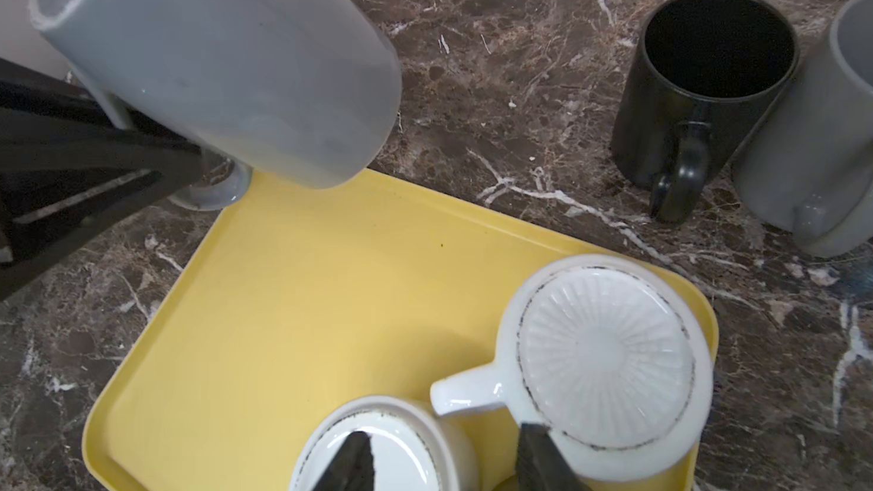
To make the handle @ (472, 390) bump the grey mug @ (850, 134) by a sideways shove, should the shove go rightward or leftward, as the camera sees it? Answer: rightward
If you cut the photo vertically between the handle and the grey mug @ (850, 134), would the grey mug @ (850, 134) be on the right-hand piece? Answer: yes
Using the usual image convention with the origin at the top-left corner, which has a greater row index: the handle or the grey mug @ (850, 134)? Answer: the handle
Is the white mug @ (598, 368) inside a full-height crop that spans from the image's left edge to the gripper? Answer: no
